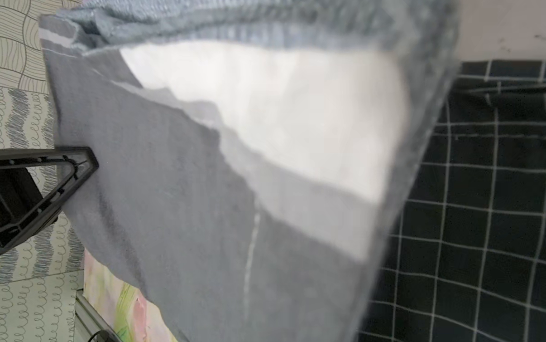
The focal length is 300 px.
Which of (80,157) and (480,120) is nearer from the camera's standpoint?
(480,120)

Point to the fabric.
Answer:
(189,198)

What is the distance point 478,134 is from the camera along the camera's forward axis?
130 mm

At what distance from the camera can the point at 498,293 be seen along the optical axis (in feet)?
0.402

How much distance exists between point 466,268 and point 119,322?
49.9 centimetres

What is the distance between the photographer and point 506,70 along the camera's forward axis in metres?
0.124

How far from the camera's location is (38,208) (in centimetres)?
25.3

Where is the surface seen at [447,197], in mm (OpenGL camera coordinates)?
(83, -11, -139)

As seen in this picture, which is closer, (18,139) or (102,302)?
(102,302)

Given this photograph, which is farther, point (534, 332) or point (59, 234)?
point (59, 234)

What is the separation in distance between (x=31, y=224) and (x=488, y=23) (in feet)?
1.055

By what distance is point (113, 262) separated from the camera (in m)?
0.291

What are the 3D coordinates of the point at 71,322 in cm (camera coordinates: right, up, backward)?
(-43.3, -30.3, -69.8)

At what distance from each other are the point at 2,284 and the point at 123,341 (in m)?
0.341

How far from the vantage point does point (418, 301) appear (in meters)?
0.146

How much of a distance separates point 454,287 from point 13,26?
32.92 inches

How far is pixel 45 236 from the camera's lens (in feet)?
2.181

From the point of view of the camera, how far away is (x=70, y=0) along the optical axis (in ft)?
2.251
